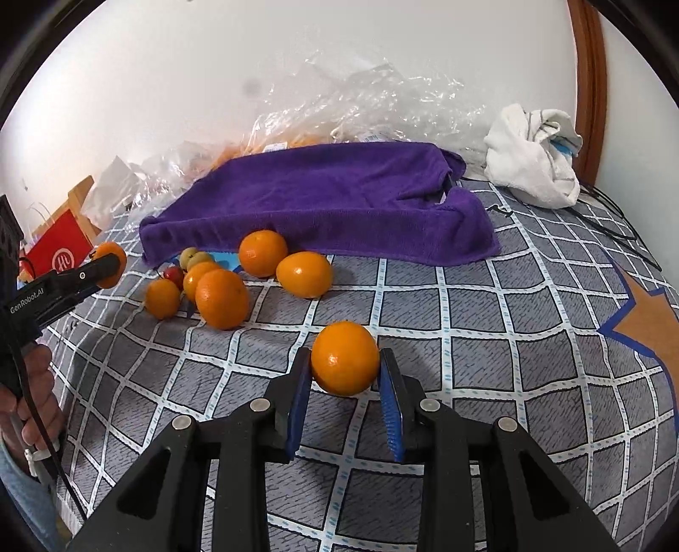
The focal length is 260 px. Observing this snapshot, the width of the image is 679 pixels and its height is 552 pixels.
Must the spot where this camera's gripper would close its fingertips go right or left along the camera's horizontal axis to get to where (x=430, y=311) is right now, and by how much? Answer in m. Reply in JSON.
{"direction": "right", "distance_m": 0.052}

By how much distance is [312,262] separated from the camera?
0.553ft

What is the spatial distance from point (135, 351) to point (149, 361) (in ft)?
0.07

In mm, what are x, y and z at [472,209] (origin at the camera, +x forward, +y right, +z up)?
(171, 94, 59)

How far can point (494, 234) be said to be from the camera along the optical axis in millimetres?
196

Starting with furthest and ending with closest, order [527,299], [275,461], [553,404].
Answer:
[527,299] > [553,404] > [275,461]

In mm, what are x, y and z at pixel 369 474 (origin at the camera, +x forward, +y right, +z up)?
(93, 11, -81)

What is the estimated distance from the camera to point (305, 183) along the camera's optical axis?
31.5cm

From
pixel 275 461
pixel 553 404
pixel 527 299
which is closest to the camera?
pixel 275 461

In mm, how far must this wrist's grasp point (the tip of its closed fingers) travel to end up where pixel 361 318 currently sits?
37

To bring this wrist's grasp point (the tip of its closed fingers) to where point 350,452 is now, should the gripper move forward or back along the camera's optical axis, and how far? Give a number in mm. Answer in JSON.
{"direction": "back", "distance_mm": 28}

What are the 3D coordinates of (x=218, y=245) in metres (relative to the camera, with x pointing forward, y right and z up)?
(0.227, -0.120, 0.041)

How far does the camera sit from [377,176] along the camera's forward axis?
0.30 meters

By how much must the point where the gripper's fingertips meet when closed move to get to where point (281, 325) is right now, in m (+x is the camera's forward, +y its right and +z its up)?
(0.035, -0.041, 0.013)

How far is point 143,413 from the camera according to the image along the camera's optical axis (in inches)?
4.70

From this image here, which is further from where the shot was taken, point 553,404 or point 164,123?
point 164,123

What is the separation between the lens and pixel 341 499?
8.6 centimetres

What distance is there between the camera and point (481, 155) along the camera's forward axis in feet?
1.11

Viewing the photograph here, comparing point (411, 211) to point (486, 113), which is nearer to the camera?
point (411, 211)

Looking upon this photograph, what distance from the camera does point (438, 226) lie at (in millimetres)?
174

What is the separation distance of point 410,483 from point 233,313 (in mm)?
138

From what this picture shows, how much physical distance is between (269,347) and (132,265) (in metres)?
0.25

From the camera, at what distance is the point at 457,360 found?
0.425ft

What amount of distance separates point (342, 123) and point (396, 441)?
0.48m

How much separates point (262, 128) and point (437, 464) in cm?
53.8

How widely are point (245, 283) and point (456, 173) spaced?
286mm
